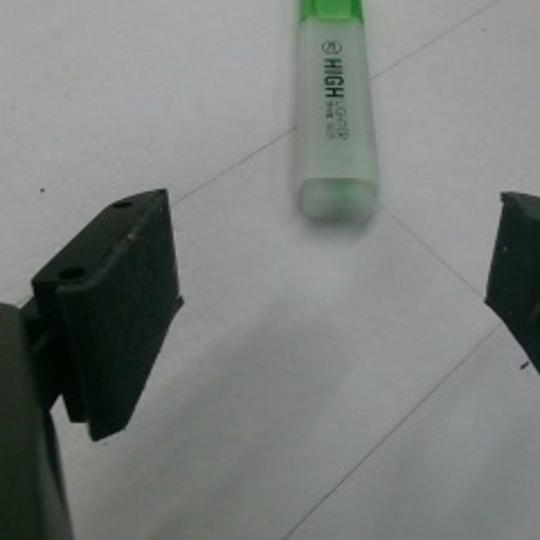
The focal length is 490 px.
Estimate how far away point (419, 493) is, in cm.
11.8
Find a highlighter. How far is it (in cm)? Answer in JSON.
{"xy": [336, 124], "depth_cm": 15.5}
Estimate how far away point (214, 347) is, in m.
0.133
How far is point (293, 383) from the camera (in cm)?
12.9
